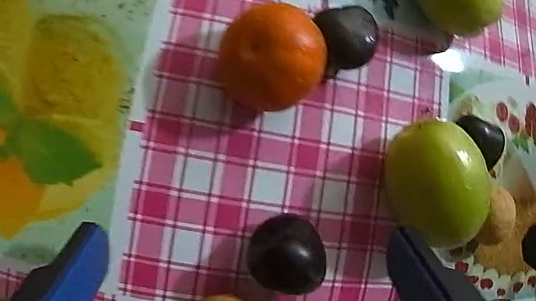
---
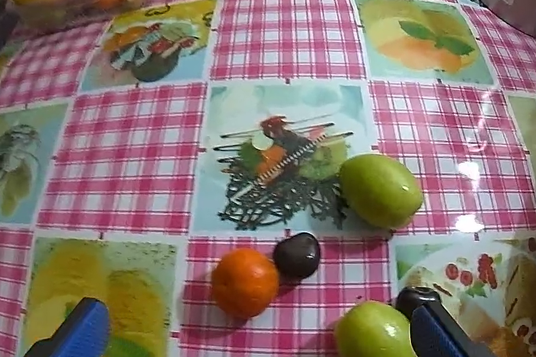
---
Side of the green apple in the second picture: right.
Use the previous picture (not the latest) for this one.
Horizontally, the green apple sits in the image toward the right.
